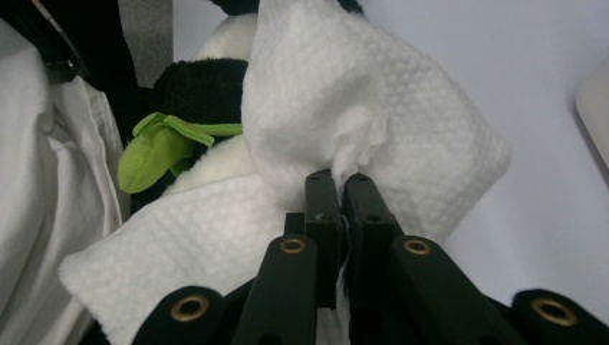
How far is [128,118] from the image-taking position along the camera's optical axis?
35.8cm

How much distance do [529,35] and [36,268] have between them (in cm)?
49.8

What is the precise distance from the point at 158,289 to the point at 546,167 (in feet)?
0.934

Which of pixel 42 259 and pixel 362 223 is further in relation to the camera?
pixel 42 259

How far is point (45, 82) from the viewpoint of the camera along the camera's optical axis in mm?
299

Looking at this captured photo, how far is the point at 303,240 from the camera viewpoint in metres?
0.073

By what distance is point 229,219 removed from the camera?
4.81 inches

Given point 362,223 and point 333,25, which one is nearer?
point 362,223

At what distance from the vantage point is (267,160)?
11.3 cm

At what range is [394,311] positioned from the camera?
0.072 metres

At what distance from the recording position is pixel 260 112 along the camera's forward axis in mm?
106

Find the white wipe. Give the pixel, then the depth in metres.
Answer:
[374, 121], 0.113 metres

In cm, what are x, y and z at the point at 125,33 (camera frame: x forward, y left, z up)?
(139.7, 80.5, 63.3)

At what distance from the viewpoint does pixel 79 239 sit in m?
0.262

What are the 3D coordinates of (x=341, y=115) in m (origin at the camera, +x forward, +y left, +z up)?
(0.111, -0.013, 0.021)

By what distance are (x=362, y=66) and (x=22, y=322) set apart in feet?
1.002

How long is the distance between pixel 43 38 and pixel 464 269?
63.16 inches

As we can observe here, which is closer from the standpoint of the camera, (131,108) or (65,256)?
(65,256)
